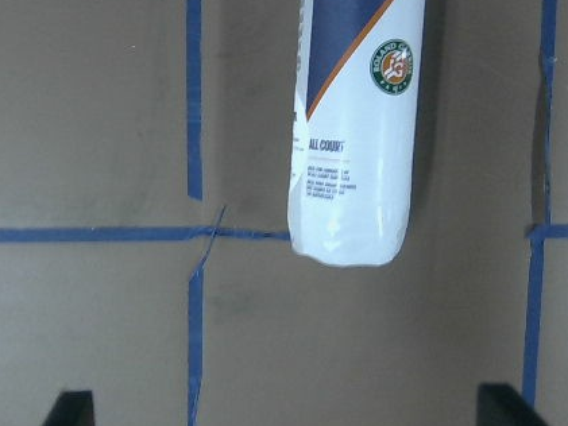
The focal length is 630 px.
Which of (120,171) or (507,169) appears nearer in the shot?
(120,171)

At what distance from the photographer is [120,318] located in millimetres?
429

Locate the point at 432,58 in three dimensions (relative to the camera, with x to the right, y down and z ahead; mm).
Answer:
(99, -104, 424)

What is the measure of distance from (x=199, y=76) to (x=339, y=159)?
4.57 inches

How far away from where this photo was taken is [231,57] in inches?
16.12

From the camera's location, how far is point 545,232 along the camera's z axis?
450mm

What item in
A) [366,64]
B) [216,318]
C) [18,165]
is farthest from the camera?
[216,318]

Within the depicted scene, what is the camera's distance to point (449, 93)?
0.428 m

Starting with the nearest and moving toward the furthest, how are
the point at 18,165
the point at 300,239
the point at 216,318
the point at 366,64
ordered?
1. the point at 366,64
2. the point at 300,239
3. the point at 18,165
4. the point at 216,318

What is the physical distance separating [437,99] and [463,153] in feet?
0.134

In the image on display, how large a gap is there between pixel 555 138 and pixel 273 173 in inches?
7.61

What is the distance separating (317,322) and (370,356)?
45 mm

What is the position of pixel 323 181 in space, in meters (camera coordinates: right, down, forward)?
(0.023, -0.019, 0.367)

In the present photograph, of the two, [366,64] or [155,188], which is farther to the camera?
[155,188]

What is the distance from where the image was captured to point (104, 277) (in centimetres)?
42.3

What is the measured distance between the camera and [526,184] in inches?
17.44

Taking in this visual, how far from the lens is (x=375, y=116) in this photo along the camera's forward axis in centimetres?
35.8

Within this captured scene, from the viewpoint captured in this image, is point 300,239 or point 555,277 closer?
point 300,239

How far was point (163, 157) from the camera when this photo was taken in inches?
16.33

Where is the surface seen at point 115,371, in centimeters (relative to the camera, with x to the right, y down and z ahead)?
(-11.7, 11.0, 43.4)

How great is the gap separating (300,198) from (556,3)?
221 mm

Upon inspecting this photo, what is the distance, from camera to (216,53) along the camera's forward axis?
0.408 metres

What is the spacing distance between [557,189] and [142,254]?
28.8cm
